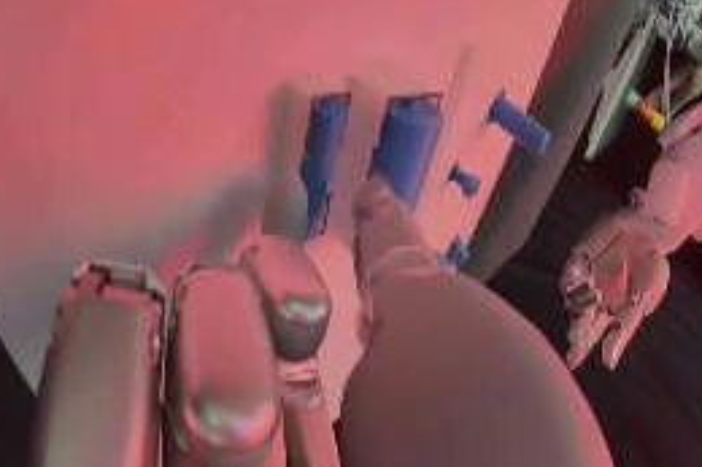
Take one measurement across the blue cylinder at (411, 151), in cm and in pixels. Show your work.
Real span ≈ 2.3 cm
Edges: (379, 142), (431, 157)
Span in pixels = √((431 - 379)² + (157 - 142)²) = 54 px
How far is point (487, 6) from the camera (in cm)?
17.8
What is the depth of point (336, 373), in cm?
30.0
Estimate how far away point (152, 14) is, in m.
0.078
